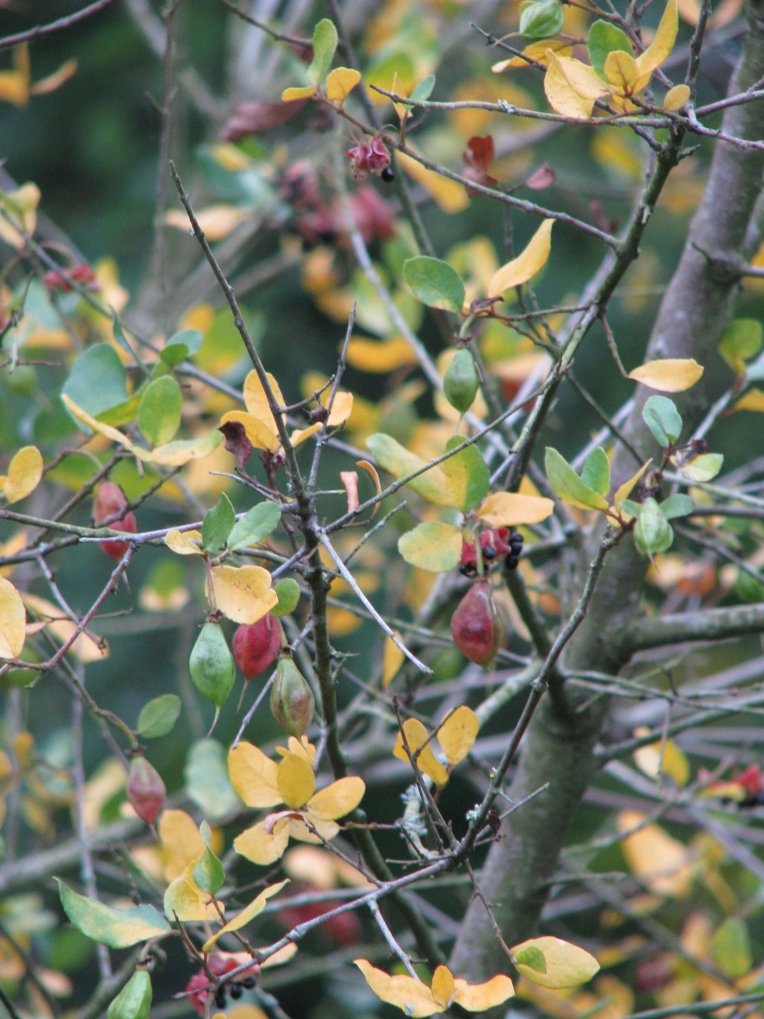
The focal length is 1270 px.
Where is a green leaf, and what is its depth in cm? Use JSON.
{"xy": [111, 919], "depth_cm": 29.2}
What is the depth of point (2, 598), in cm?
28.5
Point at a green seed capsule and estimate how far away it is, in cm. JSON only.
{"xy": [212, 664], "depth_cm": 27.2}
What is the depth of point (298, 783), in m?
0.29
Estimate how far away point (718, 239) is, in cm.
39.1
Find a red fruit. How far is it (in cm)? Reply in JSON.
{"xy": [478, 625], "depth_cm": 31.5}
